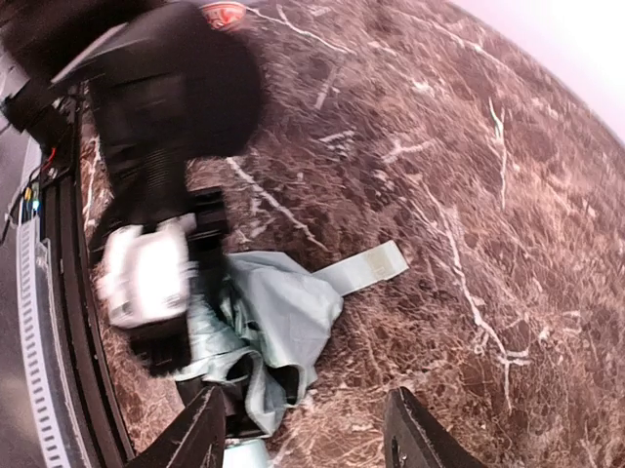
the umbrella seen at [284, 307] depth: 24.5 cm
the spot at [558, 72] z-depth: 40.1 cm
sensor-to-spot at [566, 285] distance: 25.5 cm
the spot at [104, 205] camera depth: 35.8 cm
